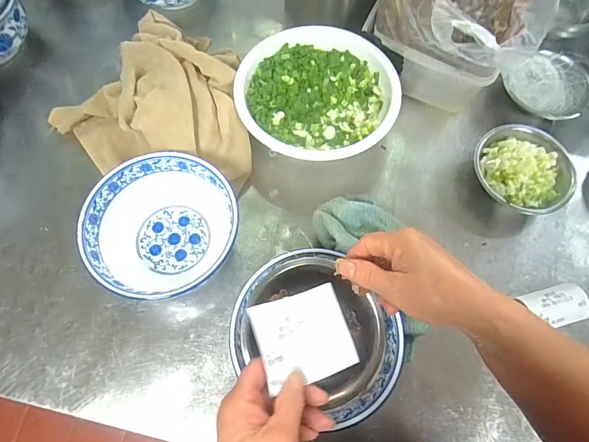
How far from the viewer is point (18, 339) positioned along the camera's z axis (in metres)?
0.446

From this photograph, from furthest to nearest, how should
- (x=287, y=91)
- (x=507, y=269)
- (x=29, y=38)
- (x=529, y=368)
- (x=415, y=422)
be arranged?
1. (x=29, y=38)
2. (x=287, y=91)
3. (x=507, y=269)
4. (x=415, y=422)
5. (x=529, y=368)

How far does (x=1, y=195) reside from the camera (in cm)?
53.6

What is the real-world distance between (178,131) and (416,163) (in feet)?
1.081

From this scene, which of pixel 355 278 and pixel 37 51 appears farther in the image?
pixel 37 51

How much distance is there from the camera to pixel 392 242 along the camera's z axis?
299 millimetres

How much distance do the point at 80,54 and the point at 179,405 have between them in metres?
0.588

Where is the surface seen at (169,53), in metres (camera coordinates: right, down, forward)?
(-0.167, -0.223, 0.506)

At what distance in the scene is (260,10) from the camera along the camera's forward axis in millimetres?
709

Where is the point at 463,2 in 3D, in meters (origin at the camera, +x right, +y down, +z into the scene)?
(0.247, -0.318, 0.552)

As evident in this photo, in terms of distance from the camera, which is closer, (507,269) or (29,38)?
(507,269)

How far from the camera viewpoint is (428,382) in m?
0.439

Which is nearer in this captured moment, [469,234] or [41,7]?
[469,234]

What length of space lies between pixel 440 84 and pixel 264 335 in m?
0.452

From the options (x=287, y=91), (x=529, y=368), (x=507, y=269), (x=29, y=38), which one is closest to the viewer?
(x=529, y=368)

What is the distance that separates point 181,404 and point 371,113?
1.433ft

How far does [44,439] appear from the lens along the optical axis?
1065 mm

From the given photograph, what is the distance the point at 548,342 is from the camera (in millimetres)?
268

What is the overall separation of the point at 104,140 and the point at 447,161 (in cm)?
49.2

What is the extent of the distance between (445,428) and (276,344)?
0.839ft

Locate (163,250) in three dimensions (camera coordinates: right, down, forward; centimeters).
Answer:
(-16.4, 3.7, 47.5)

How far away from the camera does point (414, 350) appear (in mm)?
443

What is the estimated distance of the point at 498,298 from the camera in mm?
273
